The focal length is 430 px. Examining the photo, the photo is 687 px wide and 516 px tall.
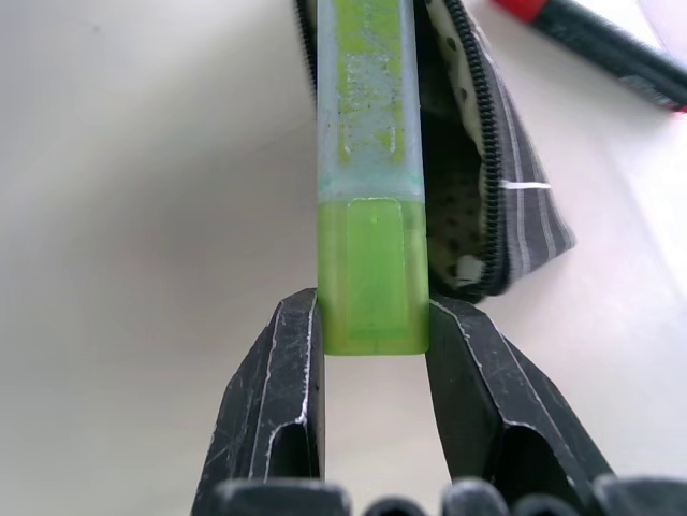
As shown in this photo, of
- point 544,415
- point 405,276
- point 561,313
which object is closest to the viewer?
point 544,415

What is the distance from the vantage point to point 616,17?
23.4 cm

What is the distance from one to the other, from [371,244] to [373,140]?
2.4 centimetres

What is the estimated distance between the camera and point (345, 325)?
9.2 cm

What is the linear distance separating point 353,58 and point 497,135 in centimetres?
4.9

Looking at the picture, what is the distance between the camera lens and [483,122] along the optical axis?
121 millimetres

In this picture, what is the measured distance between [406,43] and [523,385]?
0.266 feet

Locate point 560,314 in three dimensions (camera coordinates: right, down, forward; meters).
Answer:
(0.108, 0.027, 0.204)

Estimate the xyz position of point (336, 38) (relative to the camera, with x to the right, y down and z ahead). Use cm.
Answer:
(0.0, -5.2, 10.0)

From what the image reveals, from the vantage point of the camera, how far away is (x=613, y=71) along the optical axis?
225 millimetres

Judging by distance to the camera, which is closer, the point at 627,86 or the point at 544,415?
the point at 544,415

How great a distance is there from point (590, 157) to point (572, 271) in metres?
0.062

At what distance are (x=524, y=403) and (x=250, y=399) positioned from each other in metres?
0.039

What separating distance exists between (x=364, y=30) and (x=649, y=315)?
0.201m

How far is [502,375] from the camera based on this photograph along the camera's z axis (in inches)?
2.53

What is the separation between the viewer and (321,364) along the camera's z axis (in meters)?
0.074

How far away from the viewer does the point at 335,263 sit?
0.308 ft

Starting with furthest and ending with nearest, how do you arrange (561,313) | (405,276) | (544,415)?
(561,313), (405,276), (544,415)

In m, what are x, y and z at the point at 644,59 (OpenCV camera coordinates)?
(0.159, -0.103, 0.217)

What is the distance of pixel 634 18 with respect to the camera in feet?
0.767

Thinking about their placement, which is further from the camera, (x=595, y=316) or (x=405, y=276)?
(x=595, y=316)

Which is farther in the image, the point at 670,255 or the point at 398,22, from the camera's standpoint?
the point at 670,255

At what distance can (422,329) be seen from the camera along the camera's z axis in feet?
0.300
